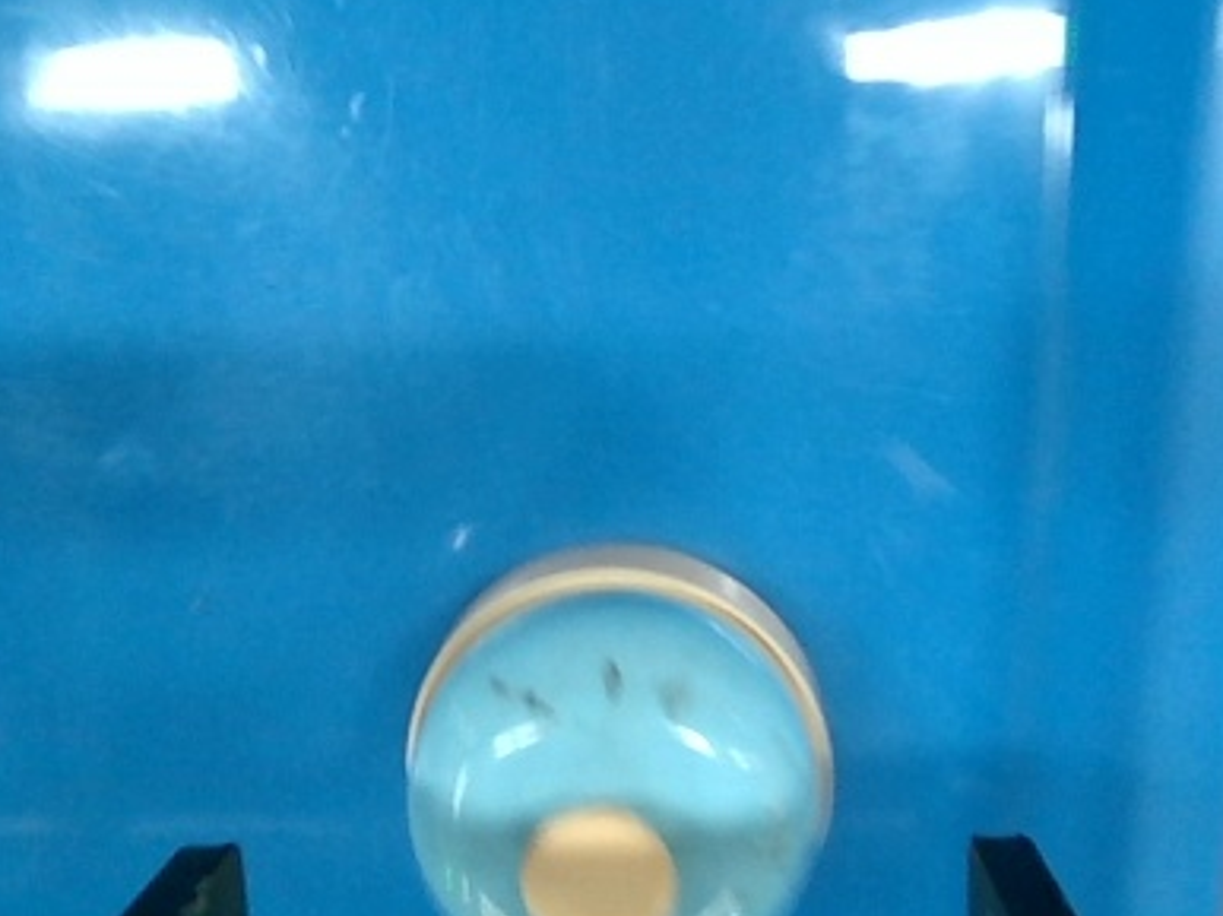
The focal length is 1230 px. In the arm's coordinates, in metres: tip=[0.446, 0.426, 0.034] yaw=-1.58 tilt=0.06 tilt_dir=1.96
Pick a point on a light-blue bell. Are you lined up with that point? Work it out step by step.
Light-blue bell: at (622, 774)
Spot straight below the gripper: (607, 863)
Offset right in the image ≈ 0.002 m
Offset up in the image ≈ 0.012 m
Image right, in the arm's axes = (cos(yaw), sin(yaw)) = (cos(-1.58), sin(-1.58)) = (-0.009, -1.000)
Image up, in the arm's axes = (-sin(yaw), cos(yaw)) = (1.000, -0.009)
Move = offset right × image right + offset up × image up = 0.002 × (-0.009, -1.000) + 0.012 × (1.000, -0.009) = (0.012, -0.002) m
Target = tip + move = (0.446, 0.426) + (0.012, -0.002) = (0.458, 0.424) m
Length of the move = √(0.012² + (-0.002)²) = 0.012 m
Lined up (within 0.02 m)? 0.012 < 0.02, so yes
